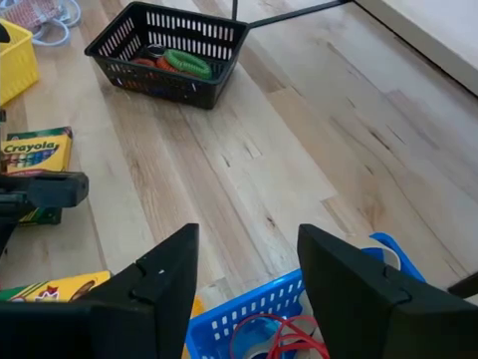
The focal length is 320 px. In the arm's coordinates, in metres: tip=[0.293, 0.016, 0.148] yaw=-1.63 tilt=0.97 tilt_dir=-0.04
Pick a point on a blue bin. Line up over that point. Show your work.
Blue bin: at (273, 309)
Where the gripper would land: (238, 313)
Offset right in the picture ≈ 0.026 m
Offset up in the picture ≈ 0.009 m
Picture right, in the arm's axes = (cos(yaw), sin(yaw)) = (cos(-1.63), sin(-1.63)) = (-0.059, -0.998)
Picture up, in the arm's axes = (-sin(yaw), cos(yaw)) = (0.998, -0.059)
Move = offset right × picture right + offset up × picture up = 0.026 × (-0.059, -0.998) + 0.009 × (0.998, -0.059) = (0.007, -0.026) m
Target = tip + move = (0.293, 0.016) + (0.007, -0.026) = (0.300, -0.010) m
Length of the move = √(0.007² + (-0.026)²) = 0.027 m
Already lined up (within 0.02 m)? 0.027 ≥ 0.02, so no
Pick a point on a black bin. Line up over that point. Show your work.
Black bin: at (173, 50)
Where the gripper would land: (238, 313)
Offset right in the picture ≈ -0.066 m
Offset up in the picture ≈ 0.299 m
Picture right, in the arm's axes = (cos(yaw), sin(yaw)) = (cos(-1.63), sin(-1.63)) = (-0.059, -0.998)
Picture up, in the arm's axes = (-sin(yaw), cos(yaw)) = (0.998, -0.059)
Move = offset right × picture right + offset up × picture up = -0.066 × (-0.059, -0.998) + 0.299 × (0.998, -0.059) = (0.302, 0.048) m
Target = tip + move = (0.293, 0.016) + (0.302, 0.048) = (0.595, 0.064) m
Length of the move = √(0.302² + 0.048²) = 0.306 m
Already lined up (within 0.02 m)? 0.306 ≥ 0.02, so no
